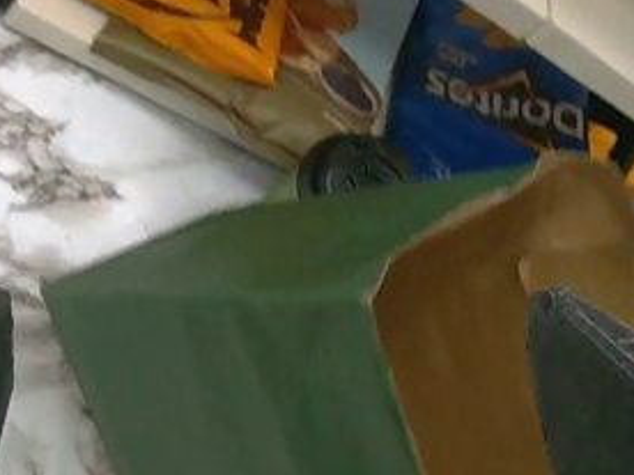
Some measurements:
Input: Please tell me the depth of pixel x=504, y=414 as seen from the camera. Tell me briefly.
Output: The depth of pixel x=504, y=414 is 336 millimeters.
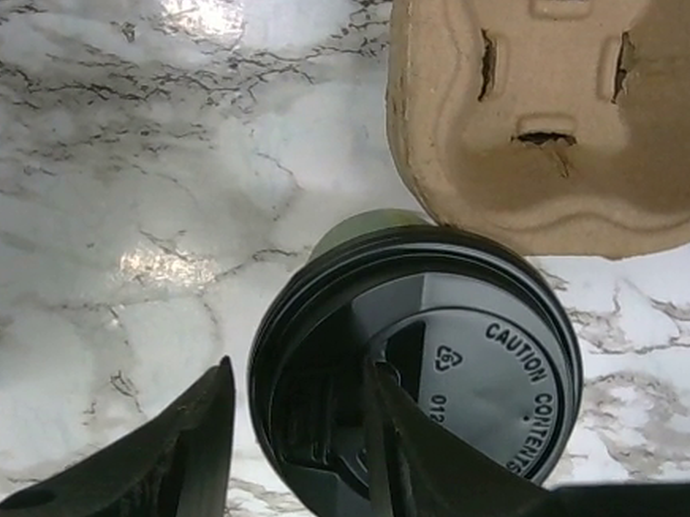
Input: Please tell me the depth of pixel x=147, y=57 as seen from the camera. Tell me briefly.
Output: The depth of pixel x=147, y=57 is 244 millimeters.
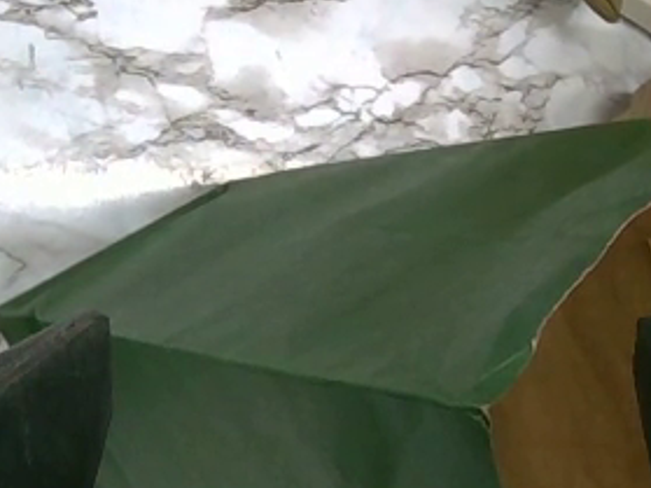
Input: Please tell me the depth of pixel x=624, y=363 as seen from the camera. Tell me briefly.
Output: The depth of pixel x=624, y=363 is 259 millimeters.
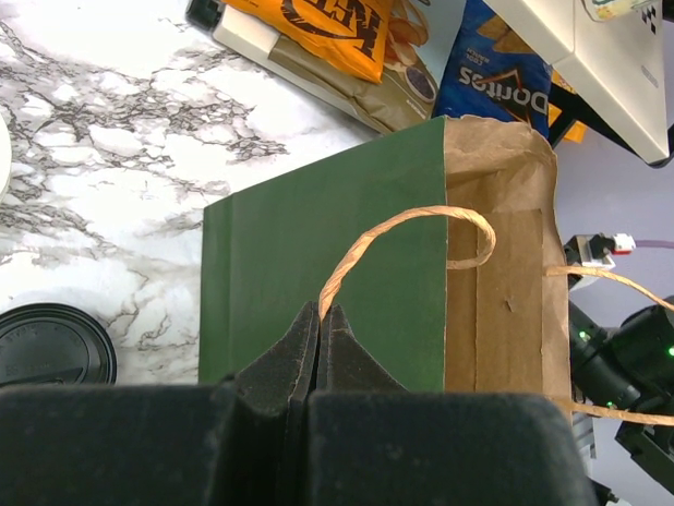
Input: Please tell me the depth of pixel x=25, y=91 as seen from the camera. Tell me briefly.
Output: The depth of pixel x=25, y=91 is 323 millimeters.
